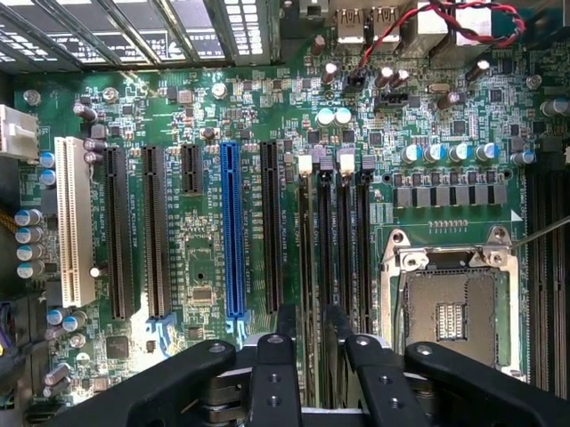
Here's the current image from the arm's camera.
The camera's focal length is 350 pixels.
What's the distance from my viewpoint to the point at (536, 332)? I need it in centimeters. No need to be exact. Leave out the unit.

19

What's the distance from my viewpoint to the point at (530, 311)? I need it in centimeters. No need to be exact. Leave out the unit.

19

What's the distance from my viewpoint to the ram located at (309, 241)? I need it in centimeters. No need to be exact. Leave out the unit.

19

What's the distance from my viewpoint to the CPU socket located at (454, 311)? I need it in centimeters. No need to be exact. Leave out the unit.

19

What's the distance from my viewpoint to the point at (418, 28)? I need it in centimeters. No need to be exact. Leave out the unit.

16

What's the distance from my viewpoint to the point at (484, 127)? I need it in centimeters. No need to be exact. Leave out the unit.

19

